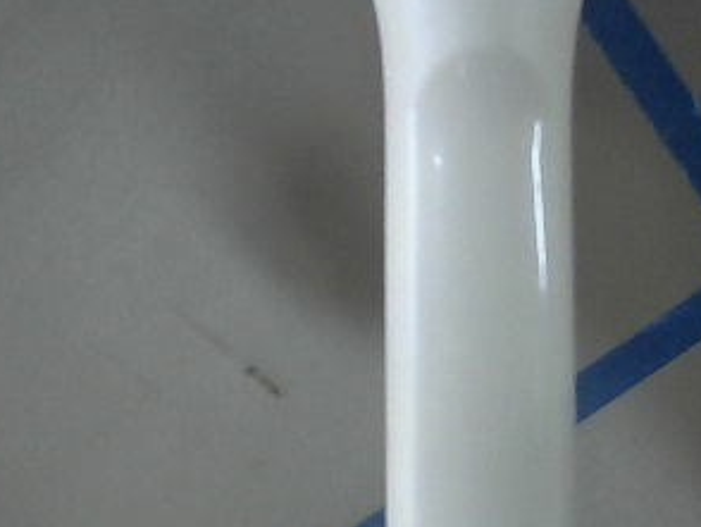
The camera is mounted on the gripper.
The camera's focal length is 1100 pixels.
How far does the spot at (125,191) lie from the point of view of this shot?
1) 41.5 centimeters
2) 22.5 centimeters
2

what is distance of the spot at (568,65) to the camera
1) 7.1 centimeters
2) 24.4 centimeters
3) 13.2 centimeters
3

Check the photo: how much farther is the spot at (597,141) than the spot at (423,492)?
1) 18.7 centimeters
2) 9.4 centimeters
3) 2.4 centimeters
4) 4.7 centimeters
2

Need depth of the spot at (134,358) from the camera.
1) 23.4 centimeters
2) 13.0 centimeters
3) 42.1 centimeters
1

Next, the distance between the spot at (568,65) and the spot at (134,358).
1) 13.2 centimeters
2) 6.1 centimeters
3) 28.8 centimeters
1

